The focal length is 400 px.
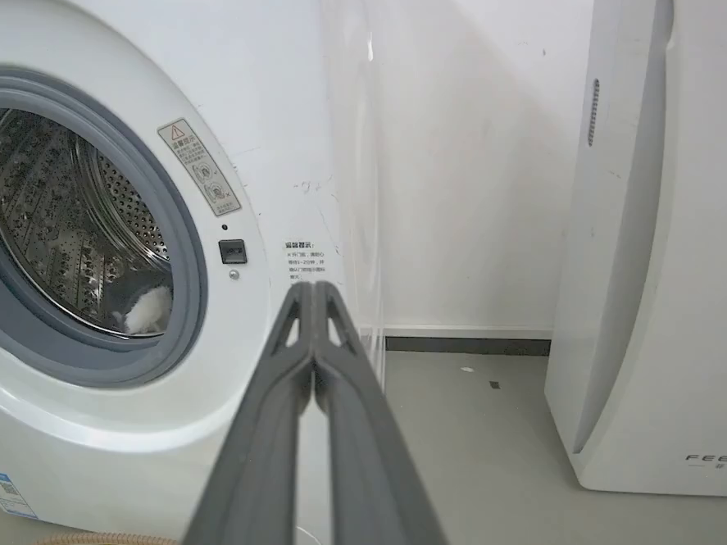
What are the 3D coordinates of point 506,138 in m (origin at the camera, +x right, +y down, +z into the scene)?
(0.252, -0.242, 0.760)

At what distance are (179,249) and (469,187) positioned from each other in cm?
60.6

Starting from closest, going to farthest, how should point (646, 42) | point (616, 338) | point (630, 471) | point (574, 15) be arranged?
1. point (646, 42)
2. point (616, 338)
3. point (630, 471)
4. point (574, 15)

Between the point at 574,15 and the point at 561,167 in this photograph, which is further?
the point at 561,167

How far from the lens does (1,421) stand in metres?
0.459

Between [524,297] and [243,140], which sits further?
[524,297]

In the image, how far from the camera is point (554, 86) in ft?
2.358

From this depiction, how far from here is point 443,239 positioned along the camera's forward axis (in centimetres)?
85.5

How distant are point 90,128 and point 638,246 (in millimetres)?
576

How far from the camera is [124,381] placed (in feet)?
1.386

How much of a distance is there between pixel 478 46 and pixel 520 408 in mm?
661

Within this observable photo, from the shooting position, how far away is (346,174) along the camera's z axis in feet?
1.046

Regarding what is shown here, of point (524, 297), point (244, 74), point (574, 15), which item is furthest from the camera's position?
point (524, 297)

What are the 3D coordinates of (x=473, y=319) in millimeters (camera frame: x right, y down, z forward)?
(238, 102, 929)

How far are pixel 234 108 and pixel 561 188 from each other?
0.685 meters

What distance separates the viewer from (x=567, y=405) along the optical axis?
0.678m

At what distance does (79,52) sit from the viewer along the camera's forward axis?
0.273m

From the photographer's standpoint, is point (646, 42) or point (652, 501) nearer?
point (646, 42)

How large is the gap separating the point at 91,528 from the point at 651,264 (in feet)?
2.730

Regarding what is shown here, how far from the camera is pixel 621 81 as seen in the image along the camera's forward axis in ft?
1.537

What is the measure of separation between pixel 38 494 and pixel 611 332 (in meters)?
0.839

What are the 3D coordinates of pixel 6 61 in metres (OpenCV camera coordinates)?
(-0.288, -0.172, 0.281)

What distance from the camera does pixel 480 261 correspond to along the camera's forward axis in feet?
2.848
